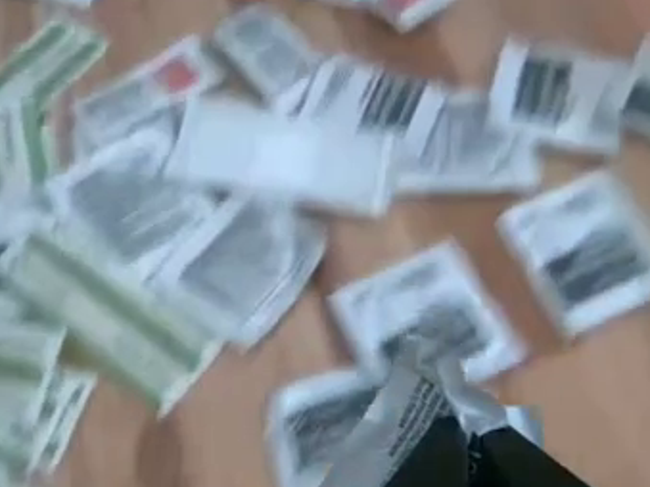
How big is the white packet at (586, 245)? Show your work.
True size ≈ 5.5 cm
Edge pixels: (556, 190), (622, 311)
Apparent size = √((622 − 556)² + (311 − 190)²) = 138 px
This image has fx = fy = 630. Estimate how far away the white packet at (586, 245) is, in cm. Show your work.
Distance from the camera = focal length × true size / apparent size = 630 × 5.5 / 138 = 25.1 cm
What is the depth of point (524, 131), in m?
0.255
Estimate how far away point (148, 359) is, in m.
0.223
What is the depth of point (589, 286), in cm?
23.2
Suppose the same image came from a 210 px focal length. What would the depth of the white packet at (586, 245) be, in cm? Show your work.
Distance from the camera = focal length × true size / apparent size = 210 × 5.5 / 138 = 8.4 cm
